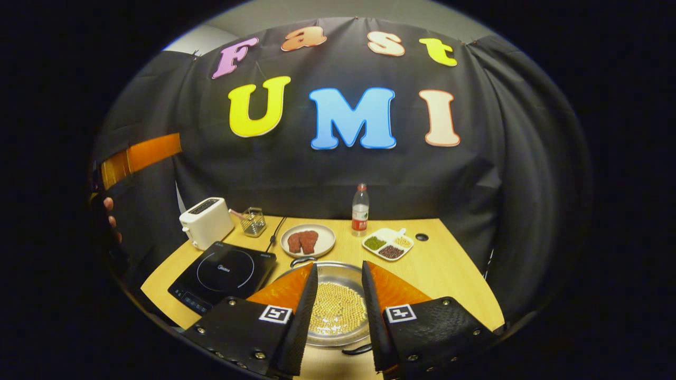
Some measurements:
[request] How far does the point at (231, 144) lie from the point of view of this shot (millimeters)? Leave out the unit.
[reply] 628
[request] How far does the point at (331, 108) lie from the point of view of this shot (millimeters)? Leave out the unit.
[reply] 590
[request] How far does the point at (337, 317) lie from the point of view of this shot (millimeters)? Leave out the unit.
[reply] 299
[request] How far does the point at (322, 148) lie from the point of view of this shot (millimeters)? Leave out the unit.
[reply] 656
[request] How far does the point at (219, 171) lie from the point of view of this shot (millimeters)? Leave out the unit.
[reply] 665
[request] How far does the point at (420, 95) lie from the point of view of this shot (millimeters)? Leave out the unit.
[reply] 530
